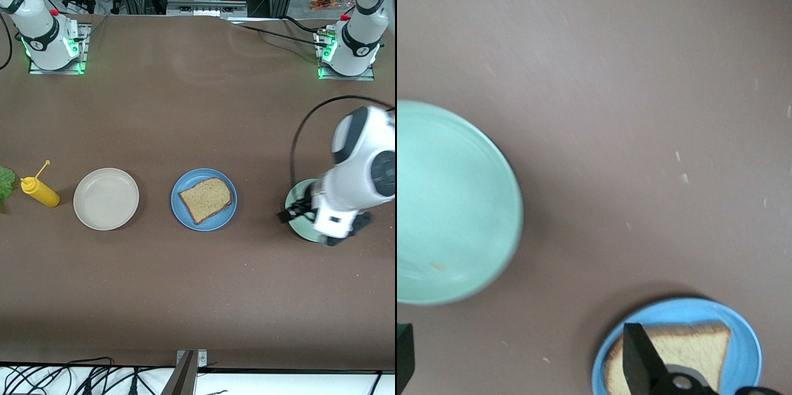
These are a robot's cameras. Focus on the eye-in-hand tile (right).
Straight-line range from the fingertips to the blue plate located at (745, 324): 35.2 centimeters.
